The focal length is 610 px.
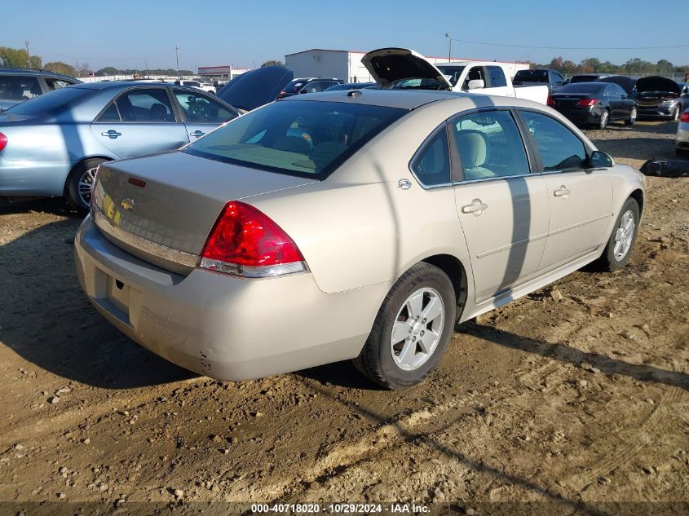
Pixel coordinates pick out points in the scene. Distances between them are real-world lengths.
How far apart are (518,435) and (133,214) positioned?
87.1 inches

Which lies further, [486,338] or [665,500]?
[486,338]

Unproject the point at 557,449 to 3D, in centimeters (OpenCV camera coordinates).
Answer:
(102, 92, 293)

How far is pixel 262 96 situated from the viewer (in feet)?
36.9

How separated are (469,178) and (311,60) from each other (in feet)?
139

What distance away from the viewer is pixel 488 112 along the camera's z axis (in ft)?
12.9

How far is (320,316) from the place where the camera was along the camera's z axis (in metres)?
2.80

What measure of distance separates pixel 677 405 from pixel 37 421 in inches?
132

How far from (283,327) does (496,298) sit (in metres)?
1.82

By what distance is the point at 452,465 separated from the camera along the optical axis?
2.79 m

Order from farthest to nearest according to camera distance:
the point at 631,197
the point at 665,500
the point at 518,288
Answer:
the point at 631,197, the point at 518,288, the point at 665,500

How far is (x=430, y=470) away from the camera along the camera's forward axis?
108 inches

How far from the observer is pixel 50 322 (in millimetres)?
4031

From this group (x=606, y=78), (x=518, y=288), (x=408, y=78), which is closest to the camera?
(x=518, y=288)

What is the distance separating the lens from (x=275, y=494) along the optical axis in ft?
8.41

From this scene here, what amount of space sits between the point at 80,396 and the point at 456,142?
253 cm

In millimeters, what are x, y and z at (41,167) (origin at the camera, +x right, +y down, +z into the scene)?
(-3115, -932, 6293)

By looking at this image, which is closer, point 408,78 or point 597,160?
point 597,160

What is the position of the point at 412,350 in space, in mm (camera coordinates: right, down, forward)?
(380, 516, 3393)

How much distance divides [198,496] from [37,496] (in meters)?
0.65

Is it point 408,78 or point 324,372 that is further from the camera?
point 408,78

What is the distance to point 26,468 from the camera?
2658 millimetres

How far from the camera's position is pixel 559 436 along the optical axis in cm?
304
